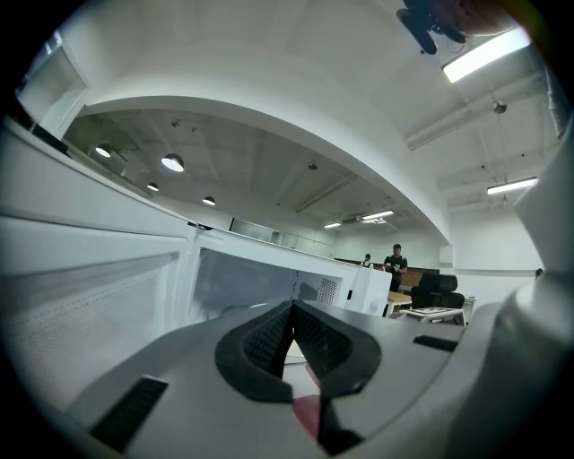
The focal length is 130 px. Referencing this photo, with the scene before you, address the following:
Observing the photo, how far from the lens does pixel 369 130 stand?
1525mm

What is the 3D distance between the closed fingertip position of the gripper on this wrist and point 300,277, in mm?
352

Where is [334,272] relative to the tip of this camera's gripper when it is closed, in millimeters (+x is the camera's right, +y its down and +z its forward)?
(84, 31, 151)

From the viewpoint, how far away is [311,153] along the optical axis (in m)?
2.975

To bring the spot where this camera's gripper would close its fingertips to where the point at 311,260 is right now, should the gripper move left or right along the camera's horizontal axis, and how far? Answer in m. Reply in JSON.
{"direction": "right", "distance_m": 0.032}

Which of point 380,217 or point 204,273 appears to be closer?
point 204,273

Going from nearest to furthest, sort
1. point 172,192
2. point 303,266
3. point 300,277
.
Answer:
point 303,266 → point 300,277 → point 172,192

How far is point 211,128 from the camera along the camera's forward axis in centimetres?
261.7

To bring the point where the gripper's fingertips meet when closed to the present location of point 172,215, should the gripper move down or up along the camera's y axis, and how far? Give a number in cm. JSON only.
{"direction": "up", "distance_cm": 6.8}

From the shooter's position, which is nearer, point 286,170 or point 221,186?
point 286,170

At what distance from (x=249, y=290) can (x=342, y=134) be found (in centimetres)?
173.1

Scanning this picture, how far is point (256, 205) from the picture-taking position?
18.703ft

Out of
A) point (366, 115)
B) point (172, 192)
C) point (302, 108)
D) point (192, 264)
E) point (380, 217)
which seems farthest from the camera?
point (172, 192)

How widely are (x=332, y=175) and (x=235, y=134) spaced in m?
2.769

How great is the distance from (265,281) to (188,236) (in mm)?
360

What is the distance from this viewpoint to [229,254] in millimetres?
196

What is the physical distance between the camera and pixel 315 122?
118.5 cm

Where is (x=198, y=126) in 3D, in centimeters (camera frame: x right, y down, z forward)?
(-226.5, -262.0, 249.8)

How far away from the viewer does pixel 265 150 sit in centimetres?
328.6

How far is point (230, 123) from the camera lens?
248.2 cm

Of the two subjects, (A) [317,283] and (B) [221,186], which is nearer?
(A) [317,283]

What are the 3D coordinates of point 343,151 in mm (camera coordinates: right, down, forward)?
(568, -845, 1240)

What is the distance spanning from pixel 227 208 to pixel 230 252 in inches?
230.85

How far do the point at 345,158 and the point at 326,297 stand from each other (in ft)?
4.955

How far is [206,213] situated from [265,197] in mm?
2634

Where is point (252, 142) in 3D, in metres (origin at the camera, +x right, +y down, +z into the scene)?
(-0.962, -2.306, 3.086)

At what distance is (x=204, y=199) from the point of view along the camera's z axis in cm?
479.7
